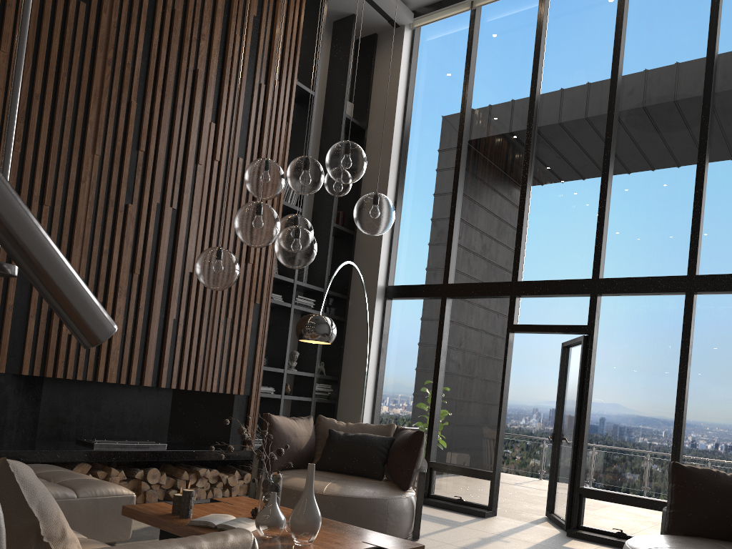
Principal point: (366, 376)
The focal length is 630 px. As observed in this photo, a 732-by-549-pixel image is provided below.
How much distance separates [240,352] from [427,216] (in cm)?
292

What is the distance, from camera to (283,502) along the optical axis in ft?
15.6

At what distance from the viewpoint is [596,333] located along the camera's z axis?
244 inches

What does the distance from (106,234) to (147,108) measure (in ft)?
3.87

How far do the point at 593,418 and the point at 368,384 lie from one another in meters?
2.66

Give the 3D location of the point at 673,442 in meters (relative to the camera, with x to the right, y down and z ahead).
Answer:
(2.75, 0.59, 5.61)

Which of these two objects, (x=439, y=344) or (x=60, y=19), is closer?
(x=60, y=19)

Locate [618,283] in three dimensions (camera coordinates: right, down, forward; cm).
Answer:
(243, -90, 603)

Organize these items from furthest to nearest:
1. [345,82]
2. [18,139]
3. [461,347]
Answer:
[345,82], [461,347], [18,139]

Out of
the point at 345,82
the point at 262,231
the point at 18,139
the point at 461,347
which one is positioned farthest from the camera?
the point at 345,82

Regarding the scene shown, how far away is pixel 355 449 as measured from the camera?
5.52 meters

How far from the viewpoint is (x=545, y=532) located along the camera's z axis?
6057 millimetres

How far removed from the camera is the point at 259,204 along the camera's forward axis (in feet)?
10.5

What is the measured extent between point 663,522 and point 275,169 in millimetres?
3548

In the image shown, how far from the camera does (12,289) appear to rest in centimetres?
458

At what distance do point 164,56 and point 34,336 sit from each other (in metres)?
2.68

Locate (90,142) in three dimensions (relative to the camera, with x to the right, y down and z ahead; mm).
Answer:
(-2187, -1855, 4965)

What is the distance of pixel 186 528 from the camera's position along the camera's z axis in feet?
10.4

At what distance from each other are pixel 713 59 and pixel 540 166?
1.77 meters

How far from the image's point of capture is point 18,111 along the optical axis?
4.55 metres

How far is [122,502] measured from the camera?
395 cm

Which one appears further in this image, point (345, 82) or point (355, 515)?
point (345, 82)

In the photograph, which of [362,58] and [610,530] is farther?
[362,58]
